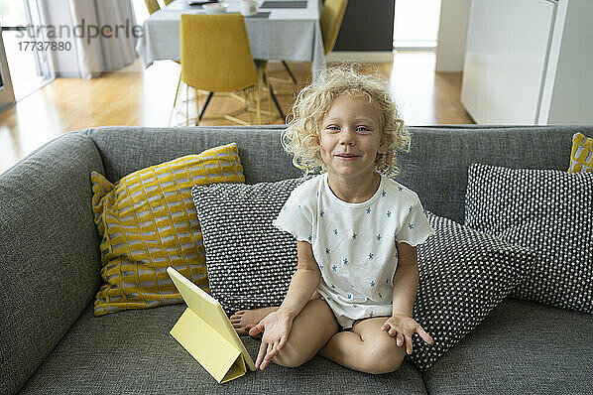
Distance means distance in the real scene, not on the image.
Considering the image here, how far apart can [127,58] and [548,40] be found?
4.48m

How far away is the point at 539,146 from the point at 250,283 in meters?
0.96

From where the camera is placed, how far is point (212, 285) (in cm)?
146

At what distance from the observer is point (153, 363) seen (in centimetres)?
126

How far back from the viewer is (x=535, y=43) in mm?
2879

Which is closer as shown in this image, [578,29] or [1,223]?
[1,223]

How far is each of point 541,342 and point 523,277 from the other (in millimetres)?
167

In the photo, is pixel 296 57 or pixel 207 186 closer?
pixel 207 186

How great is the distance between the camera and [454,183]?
1656 mm

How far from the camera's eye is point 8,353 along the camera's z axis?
1169mm

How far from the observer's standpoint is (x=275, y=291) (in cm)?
142

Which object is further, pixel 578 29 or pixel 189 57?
pixel 189 57

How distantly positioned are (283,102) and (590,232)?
10.9 ft

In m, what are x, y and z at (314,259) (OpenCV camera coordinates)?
(0.04, 0.15, 1.33)

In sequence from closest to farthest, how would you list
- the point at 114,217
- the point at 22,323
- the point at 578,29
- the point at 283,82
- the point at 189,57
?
1. the point at 22,323
2. the point at 114,217
3. the point at 578,29
4. the point at 189,57
5. the point at 283,82

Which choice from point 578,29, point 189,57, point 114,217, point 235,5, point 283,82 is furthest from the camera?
point 283,82

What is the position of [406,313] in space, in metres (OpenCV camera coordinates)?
(0.25, 0.26, 1.24)

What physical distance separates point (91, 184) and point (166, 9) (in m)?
2.59

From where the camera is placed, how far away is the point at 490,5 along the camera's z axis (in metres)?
3.68

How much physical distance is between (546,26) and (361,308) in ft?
6.83

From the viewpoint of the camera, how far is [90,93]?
194 inches

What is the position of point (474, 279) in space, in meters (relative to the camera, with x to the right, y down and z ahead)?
(0.44, 0.20, 1.37)

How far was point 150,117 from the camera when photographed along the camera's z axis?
4.27 m
